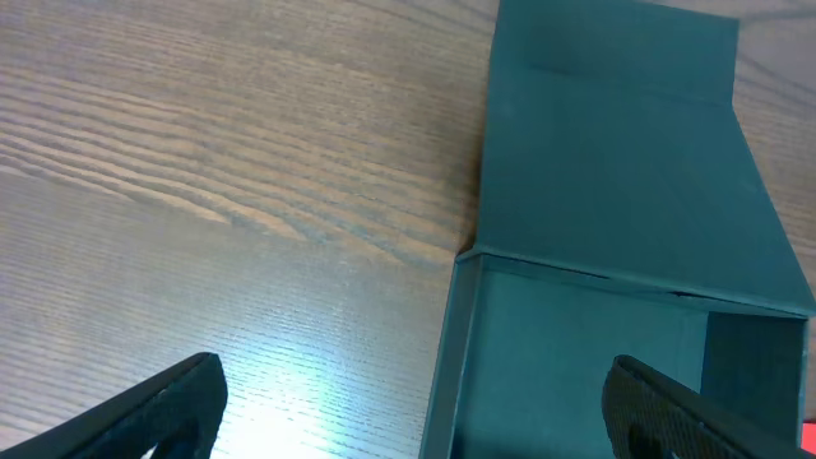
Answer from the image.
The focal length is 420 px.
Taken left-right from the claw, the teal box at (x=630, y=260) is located 5.1 inches right.
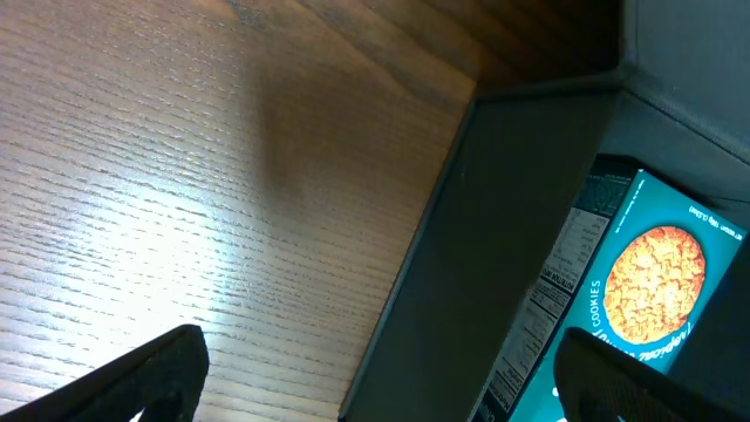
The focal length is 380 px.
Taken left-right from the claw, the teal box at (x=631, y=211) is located 4.3 inches right.
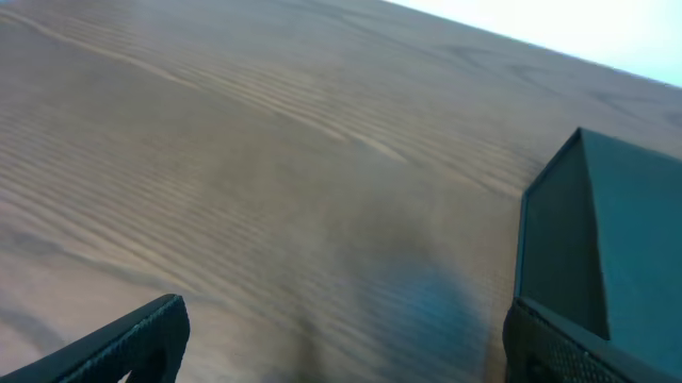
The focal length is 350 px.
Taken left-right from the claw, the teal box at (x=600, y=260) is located 5.1 inches right.
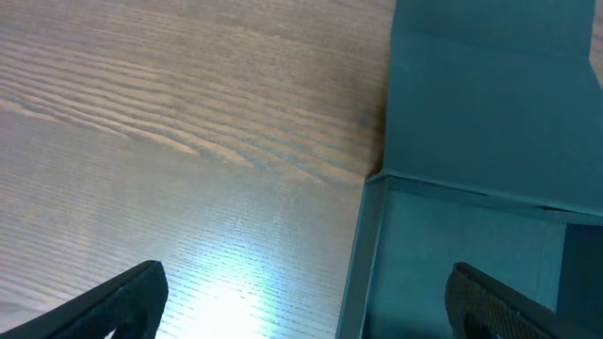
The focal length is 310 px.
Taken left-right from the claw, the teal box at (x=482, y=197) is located 5.6 inches right.
